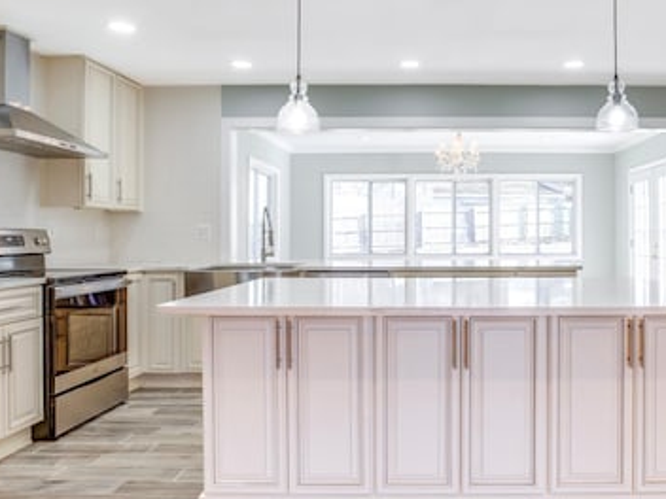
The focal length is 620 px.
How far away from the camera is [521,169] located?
8.68m

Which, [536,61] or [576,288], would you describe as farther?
[536,61]

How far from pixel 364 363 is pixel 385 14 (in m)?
2.05

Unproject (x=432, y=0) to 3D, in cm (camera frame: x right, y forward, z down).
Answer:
(53, 321, -131)

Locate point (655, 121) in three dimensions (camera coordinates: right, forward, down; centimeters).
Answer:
(265, 474, -105)

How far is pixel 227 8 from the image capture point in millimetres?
3528

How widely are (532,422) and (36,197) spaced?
375 cm

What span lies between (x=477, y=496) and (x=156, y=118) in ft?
13.7

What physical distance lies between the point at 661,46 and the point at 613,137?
3.98 meters

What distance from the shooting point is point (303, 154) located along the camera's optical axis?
9112mm

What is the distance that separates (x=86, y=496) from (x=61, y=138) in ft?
6.91

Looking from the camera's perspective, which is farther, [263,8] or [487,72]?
[487,72]

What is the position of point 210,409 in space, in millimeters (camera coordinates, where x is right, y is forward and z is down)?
(-451, 2507, 611)

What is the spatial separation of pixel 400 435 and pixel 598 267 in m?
7.24

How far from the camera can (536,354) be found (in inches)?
90.4

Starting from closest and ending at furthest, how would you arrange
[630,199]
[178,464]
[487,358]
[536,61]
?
[487,358], [178,464], [536,61], [630,199]

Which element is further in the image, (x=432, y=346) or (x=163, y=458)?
(x=163, y=458)

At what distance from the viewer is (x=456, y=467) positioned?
93.0 inches

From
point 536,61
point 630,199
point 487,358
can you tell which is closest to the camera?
point 487,358

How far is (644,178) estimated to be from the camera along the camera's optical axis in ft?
24.2

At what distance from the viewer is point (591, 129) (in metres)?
4.81

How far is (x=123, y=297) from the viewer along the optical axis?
4.55 m

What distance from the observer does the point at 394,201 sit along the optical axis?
9.04m
